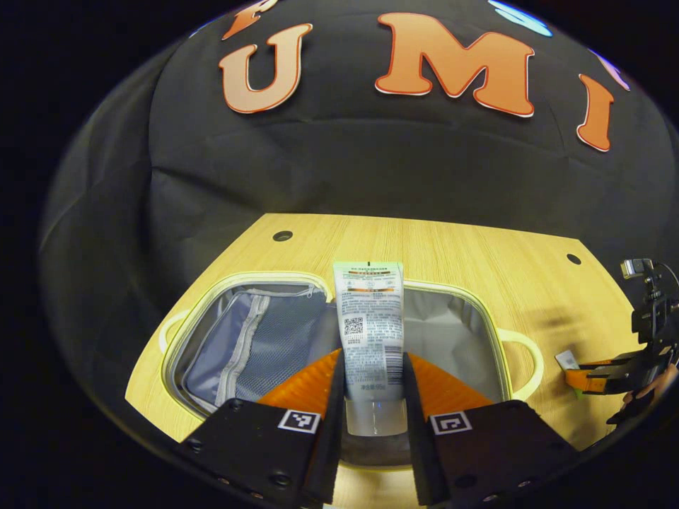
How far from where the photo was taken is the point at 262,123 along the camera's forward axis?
0.497 metres

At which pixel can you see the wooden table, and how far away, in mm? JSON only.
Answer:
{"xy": [489, 254], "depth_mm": 461}

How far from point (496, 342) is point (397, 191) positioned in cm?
47.5

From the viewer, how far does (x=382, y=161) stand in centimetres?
51.1

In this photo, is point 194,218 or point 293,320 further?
point 194,218

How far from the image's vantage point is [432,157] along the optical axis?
46.8cm

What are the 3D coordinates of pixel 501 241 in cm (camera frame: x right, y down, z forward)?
(43.3, -4.3, 49.8)

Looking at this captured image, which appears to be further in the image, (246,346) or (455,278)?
(455,278)

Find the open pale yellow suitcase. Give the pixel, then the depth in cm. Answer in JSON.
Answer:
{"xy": [486, 311], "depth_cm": 25.3}

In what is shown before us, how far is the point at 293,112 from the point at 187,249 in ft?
2.285

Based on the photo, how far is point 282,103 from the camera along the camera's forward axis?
1.468 ft

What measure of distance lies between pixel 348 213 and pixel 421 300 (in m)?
0.420

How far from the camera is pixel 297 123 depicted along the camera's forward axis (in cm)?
48.3

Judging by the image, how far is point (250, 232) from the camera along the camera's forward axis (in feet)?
2.224

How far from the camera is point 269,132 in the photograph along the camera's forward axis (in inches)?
20.23

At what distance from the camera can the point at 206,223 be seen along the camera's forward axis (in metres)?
0.764

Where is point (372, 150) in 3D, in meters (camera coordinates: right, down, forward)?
(0.071, -0.291, 0.497)

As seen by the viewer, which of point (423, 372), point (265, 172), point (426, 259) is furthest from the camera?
point (265, 172)

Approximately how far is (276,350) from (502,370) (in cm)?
28.3
